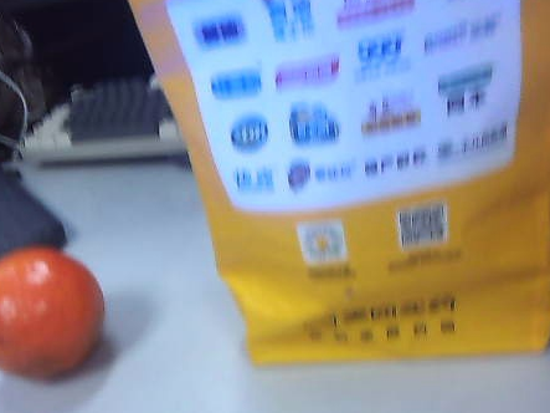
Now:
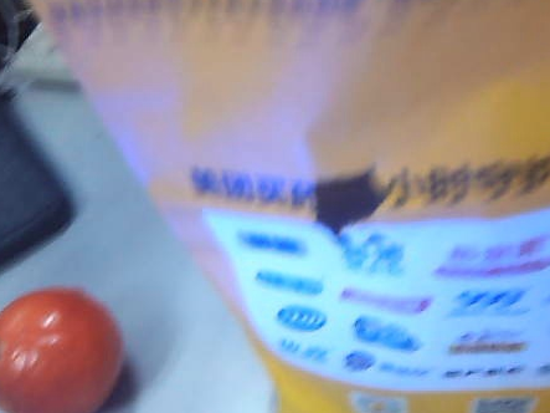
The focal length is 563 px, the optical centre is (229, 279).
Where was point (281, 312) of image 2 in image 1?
[233, 130]
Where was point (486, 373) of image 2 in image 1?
[396, 164]
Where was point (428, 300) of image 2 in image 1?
[337, 60]
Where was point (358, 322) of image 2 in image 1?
[291, 117]
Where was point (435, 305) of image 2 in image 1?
[342, 66]
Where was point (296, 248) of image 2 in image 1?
[236, 29]
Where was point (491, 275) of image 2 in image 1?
[374, 18]
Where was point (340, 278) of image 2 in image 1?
[271, 56]
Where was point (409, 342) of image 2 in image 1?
[331, 128]
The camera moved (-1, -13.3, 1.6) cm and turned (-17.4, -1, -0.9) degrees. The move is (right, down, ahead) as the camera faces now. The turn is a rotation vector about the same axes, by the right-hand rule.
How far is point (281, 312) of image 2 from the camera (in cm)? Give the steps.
In image 1: (233, 130)
Lens distortion: small
Without the rotation = (233, 130) rotated by (17.4, 1, 0.9) degrees = (248, -76)
Disparity in y = -76 - 312 = -388 px
Pixels from centre = -76 - 279 = -355 px
Depth = (focal length * move down - pixels from centre * move ahead) / disparity = (563 * (-13.3) - (-355) * 1.6) / (-388) = (-7487.9 - (-568)) / (-388) = -6919.9 / (-388) = 17.8 cm
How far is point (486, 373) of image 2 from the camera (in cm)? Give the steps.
In image 1: (396, 164)
Lens distortion: small
Without the rotation = (396, 164) rotated by (17.4, 1, 0.9) degrees = (431, -30)
Disparity in y = -30 - 373 = -403 px
Pixels from centre = -30 - 279 = -309 px
Depth = (focal length * move down - pixels from centre * move ahead) / disparity = (563 * (-13.3) - (-309) * 1.6) / (-403) = (-7487.9 - (-494.4)) / (-403) = -6993.5 / (-403) = 17.4 cm
